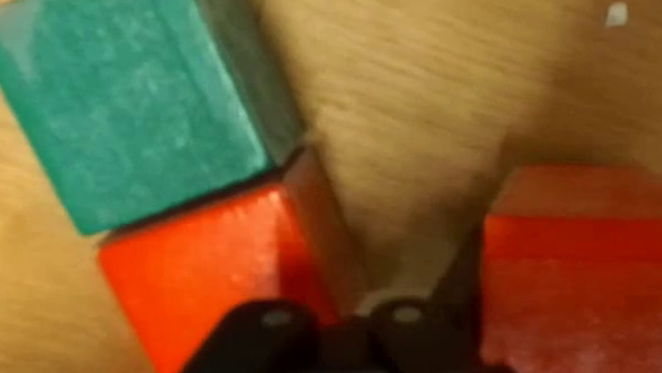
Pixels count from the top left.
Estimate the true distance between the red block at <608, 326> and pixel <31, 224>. 11.8 cm
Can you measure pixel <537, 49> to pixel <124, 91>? 7.5 cm
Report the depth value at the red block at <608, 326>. 12.6 cm
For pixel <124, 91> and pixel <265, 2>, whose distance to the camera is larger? Pixel <265, 2>
